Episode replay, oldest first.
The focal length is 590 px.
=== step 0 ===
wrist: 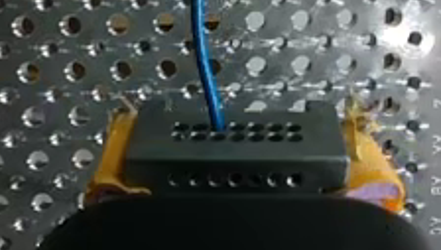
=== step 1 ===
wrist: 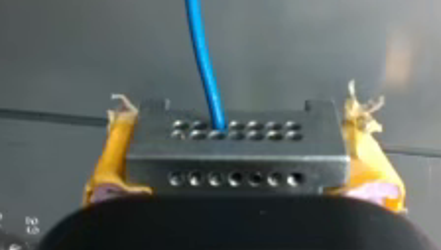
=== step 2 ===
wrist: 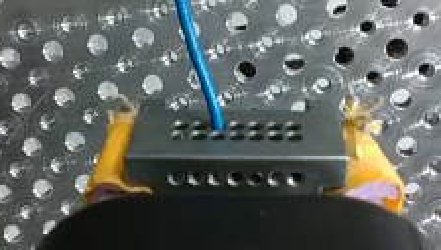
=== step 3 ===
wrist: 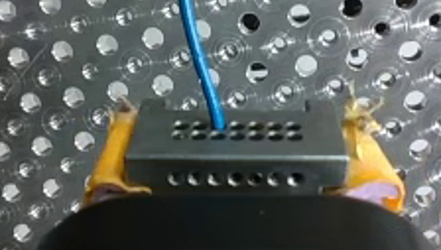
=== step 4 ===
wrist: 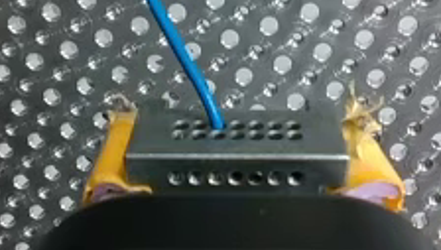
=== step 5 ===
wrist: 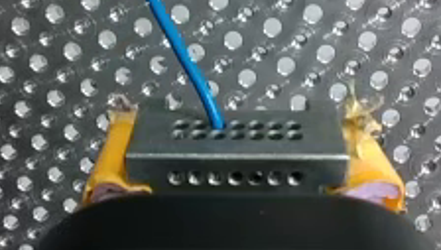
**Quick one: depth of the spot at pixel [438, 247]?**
Depth: 31 cm.

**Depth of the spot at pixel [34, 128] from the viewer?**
Close to 32 cm.

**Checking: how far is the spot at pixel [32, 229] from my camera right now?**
Looks like 35 cm.

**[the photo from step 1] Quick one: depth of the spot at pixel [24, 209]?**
It's roughly 29 cm from the lens.

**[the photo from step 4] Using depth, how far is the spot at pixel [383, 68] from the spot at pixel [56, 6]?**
I get 16 cm.

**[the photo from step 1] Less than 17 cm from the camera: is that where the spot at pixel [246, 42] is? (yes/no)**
no

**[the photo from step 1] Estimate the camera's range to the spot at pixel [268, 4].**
Roughly 23 cm.

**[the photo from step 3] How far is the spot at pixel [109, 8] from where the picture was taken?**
Approximately 24 cm.

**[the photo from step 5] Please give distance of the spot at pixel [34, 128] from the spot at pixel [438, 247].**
Somewhere around 22 cm.

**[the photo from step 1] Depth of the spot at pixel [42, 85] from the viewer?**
Roughly 27 cm.

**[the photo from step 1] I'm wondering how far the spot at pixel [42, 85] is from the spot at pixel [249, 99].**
That's roughly 10 cm.

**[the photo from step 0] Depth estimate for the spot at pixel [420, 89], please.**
I'd estimate 26 cm.

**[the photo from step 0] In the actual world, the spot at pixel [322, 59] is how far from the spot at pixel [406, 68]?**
The distance is about 4 cm.

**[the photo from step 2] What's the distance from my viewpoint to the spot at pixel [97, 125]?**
Looks like 26 cm.

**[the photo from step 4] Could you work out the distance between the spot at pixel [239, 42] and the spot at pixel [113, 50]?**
They're about 6 cm apart.

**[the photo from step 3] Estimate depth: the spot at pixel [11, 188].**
I'd estimate 27 cm.

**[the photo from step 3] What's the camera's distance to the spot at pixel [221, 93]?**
Close to 24 cm.

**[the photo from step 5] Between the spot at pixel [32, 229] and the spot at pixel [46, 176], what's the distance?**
It comes to 4 cm.

